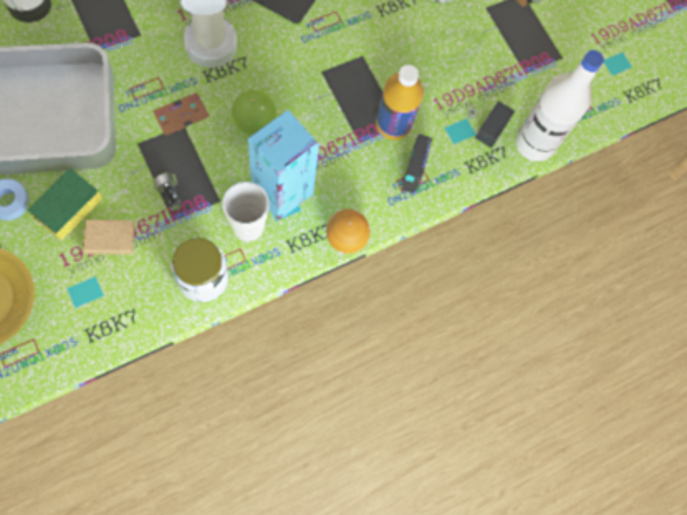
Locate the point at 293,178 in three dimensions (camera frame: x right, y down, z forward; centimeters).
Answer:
(-7.7, -12.4, 131.0)

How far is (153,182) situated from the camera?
1.421 m

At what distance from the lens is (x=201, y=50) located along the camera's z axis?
4.879ft

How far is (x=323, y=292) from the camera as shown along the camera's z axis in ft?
7.094

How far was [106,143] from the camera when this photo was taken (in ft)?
4.592

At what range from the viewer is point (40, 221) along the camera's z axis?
4.502 ft

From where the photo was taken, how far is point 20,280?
136.8cm

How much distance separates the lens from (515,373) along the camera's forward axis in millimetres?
2139

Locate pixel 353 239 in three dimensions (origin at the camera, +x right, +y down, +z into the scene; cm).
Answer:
(1.7, -3.0, 137.8)

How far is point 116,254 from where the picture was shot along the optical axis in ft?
4.606
